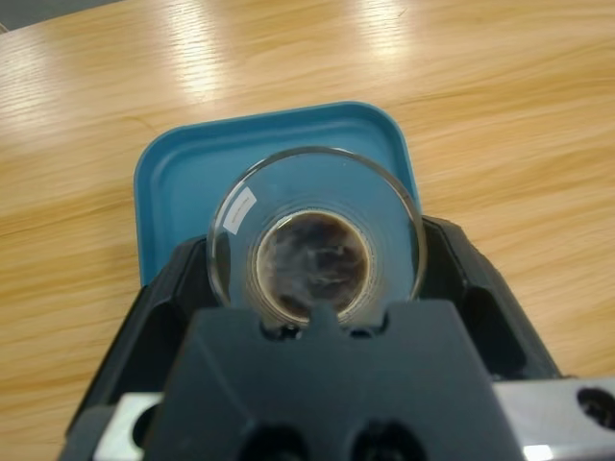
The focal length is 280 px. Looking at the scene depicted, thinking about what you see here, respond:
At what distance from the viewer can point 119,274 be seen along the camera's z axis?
18.3 centimetres

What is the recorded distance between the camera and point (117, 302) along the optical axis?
18.1cm

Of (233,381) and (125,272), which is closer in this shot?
(233,381)

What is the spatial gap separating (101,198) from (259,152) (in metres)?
0.111

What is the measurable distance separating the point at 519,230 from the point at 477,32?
15.0cm

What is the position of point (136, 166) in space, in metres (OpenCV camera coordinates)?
(-0.114, -0.053, 0.184)

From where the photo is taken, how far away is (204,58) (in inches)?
8.17

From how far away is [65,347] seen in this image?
0.579 ft

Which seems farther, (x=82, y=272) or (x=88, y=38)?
(x=88, y=38)

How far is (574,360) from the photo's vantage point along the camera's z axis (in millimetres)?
171

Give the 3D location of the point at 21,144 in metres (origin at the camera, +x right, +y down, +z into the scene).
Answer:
(-0.211, -0.076, 0.200)

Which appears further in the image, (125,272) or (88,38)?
(88,38)

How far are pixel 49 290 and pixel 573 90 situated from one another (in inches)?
15.16

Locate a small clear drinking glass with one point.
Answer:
(315,234)

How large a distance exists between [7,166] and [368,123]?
0.846 feet

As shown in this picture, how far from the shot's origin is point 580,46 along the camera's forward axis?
20.5cm

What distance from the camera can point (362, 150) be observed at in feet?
0.630

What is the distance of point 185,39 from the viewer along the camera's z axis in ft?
0.689

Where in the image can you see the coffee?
(311, 264)
